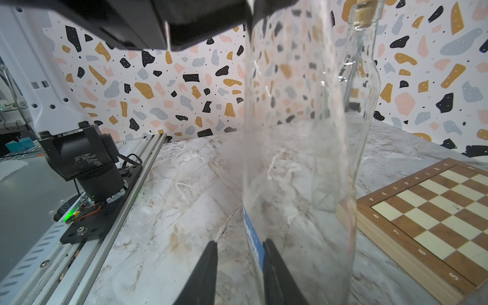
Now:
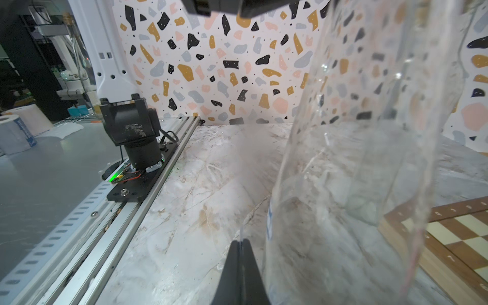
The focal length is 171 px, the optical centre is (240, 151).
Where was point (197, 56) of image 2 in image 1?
[154, 72]
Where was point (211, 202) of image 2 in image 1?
[182, 223]
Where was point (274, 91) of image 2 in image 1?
[238, 100]
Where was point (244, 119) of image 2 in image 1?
[212, 130]
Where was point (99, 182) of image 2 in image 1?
[50, 224]
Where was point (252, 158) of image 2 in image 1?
[222, 168]
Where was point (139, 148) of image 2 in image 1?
[95, 179]
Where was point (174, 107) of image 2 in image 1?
[136, 127]
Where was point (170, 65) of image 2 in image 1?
[126, 85]
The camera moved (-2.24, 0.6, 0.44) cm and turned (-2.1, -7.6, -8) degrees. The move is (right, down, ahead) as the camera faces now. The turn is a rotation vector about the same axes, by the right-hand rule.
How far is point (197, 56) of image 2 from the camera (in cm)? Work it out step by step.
Same point in image 1: (154, 72)
Lens distortion: small, but non-square pixels can throw off triangulation
Depth ≈ 57.3 cm
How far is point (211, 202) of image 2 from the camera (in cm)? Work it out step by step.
Same point in image 1: (182, 223)
Lens distortion: small, but non-square pixels can throw off triangulation
Depth ≈ 30.4 cm
